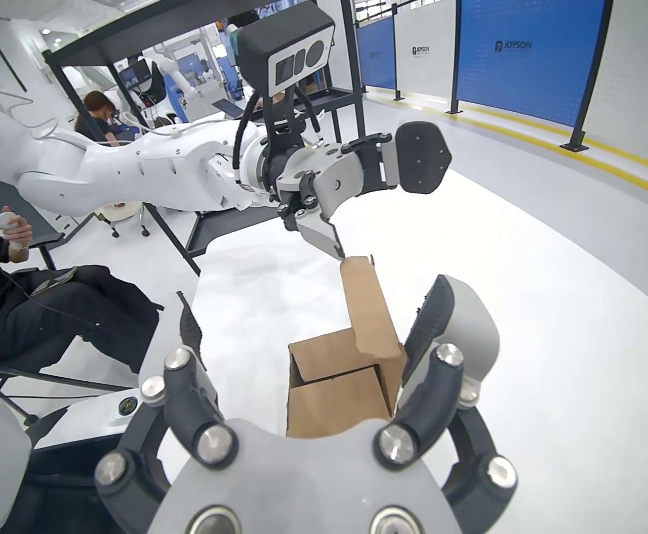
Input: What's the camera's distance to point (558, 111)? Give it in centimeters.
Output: 155.8 centimeters
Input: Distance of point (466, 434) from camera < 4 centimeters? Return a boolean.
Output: false
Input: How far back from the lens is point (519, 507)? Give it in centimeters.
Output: 16.5 centimeters
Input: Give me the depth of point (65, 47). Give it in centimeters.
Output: 53.9 centimeters
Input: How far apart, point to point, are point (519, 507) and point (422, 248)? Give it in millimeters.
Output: 311 millimeters
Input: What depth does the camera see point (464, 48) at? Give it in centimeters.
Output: 201.9 centimeters
